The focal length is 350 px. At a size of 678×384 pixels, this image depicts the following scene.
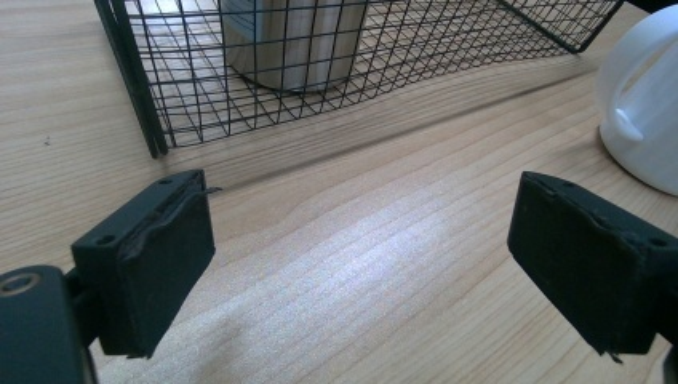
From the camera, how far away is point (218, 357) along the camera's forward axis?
0.399 feet

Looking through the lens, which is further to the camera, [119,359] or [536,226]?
[119,359]

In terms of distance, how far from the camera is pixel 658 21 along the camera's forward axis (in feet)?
0.561

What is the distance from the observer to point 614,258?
5.7 cm

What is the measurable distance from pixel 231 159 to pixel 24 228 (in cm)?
8.7

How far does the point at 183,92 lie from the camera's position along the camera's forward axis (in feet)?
0.653

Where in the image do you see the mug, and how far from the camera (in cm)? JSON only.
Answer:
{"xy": [645, 112], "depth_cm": 20.3}

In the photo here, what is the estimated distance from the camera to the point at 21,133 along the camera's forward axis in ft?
0.542

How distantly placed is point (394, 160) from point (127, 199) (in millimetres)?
133

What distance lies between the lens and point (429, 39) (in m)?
0.287

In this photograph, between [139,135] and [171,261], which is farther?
[139,135]

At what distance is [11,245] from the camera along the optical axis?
133 mm

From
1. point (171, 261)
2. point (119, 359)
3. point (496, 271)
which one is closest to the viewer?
point (171, 261)

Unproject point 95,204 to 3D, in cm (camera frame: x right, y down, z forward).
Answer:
(-10.6, 0.5, 15.0)

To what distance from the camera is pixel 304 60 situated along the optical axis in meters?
0.194

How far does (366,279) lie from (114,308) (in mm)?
103

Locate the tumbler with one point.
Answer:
[291, 39]

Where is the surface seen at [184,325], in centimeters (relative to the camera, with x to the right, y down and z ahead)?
(-5.6, 4.9, 12.6)

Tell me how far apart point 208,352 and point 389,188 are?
0.111 metres
